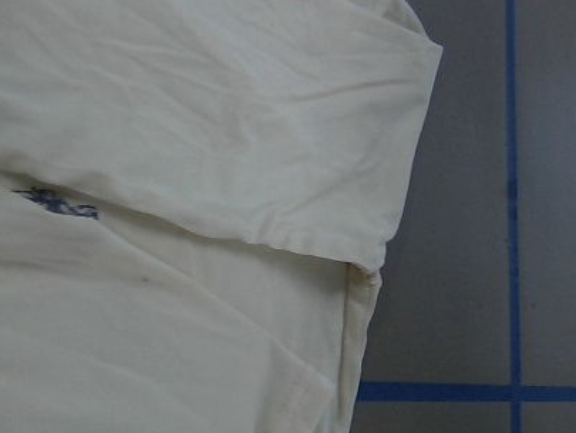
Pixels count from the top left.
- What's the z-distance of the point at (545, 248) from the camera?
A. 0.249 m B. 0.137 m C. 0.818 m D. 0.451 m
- D.
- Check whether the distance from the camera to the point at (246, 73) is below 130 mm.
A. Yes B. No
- B.
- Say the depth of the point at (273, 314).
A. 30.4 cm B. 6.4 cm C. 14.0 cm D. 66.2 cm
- A.
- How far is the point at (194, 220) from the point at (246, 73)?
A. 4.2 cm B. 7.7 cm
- B.
